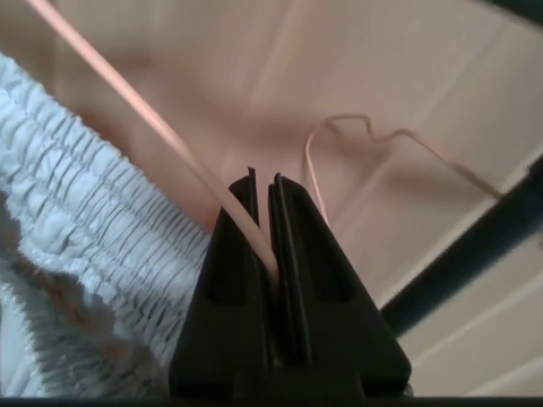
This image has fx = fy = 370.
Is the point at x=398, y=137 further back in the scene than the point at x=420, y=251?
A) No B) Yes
A
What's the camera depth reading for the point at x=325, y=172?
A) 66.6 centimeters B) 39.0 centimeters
B
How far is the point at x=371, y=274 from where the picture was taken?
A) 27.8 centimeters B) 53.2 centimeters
B
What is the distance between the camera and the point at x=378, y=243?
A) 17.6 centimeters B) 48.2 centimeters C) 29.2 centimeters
B
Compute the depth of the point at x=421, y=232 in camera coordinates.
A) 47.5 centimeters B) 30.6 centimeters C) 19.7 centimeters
A
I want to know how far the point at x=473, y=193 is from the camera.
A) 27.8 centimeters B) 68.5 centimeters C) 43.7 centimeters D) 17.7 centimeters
C
